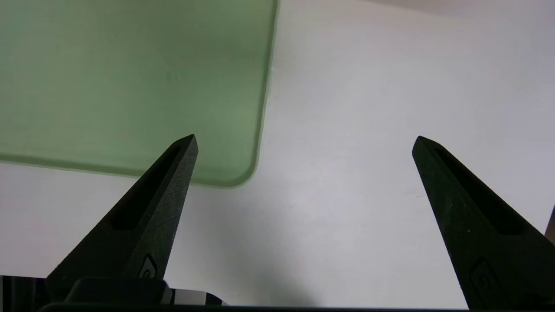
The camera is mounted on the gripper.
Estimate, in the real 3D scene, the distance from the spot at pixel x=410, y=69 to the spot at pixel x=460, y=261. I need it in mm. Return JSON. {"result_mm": 293}
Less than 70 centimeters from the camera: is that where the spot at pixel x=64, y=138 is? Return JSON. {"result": true}
